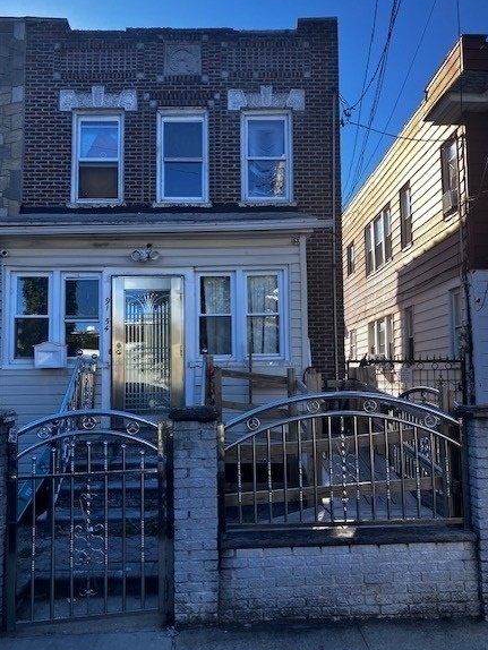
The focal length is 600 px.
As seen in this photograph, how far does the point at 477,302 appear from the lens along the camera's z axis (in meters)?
10.9

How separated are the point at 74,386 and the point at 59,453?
2307 millimetres

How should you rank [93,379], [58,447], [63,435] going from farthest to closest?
[93,379] > [58,447] > [63,435]

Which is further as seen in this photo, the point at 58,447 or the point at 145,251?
the point at 145,251

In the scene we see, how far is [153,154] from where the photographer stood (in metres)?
10.3

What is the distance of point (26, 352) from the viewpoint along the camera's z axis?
30.7 feet

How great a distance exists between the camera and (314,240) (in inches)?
407

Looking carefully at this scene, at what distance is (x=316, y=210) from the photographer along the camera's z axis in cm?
1033

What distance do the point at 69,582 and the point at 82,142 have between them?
7931 mm

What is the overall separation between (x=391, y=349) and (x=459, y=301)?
4.71 meters

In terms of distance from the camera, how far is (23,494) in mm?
6160

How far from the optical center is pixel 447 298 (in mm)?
12235

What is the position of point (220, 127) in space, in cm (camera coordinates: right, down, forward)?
(-42, -344, 1045)

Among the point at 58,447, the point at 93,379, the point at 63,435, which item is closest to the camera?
the point at 63,435

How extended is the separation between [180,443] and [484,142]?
30.9 ft

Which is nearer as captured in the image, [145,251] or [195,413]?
[195,413]

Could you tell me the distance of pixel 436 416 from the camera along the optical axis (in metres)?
4.73

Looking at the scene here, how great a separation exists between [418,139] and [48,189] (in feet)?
26.8

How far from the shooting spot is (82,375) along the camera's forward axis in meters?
8.48

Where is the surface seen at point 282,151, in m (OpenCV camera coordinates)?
(0.68, -3.06, 10.56)

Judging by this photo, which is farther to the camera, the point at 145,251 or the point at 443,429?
the point at 145,251

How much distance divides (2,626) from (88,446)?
54.2 inches

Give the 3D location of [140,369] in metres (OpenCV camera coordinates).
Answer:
(-1.62, 0.71, 9.36)
